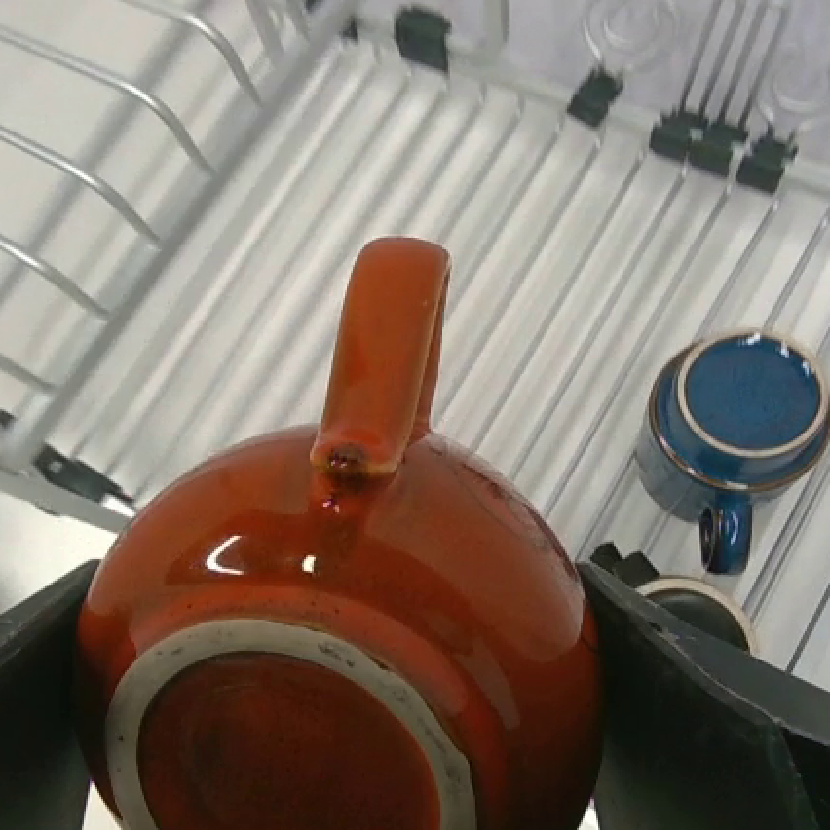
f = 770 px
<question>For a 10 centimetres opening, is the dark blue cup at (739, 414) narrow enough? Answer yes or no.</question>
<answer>yes</answer>
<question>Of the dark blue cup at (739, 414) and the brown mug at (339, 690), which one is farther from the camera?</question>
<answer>Comparing the brown mug at (339, 690) with the dark blue cup at (739, 414), the object at greater depth is the dark blue cup.</answer>
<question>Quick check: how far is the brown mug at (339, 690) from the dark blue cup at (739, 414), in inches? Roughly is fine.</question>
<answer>The segment joining the brown mug at (339, 690) and the dark blue cup at (739, 414) has a length of 9 inches.</answer>
